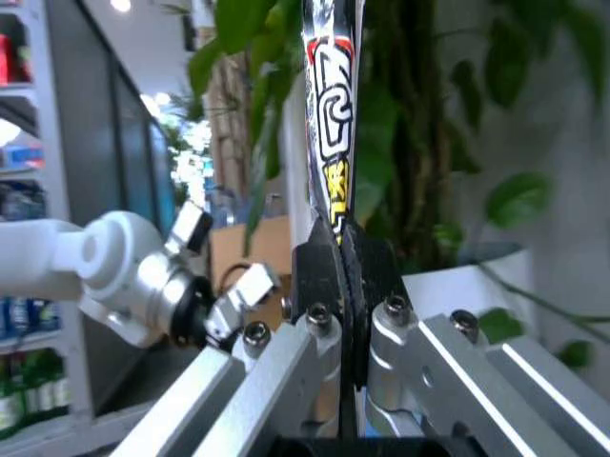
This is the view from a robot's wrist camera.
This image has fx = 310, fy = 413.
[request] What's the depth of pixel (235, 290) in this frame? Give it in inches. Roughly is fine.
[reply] 14 in
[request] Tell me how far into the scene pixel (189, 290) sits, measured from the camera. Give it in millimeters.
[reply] 360 mm
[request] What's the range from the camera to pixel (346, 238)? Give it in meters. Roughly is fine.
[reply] 0.13 m
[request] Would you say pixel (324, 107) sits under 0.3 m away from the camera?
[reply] yes
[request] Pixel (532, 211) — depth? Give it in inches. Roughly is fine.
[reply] 15 in
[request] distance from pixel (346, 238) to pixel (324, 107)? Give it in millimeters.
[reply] 47 mm
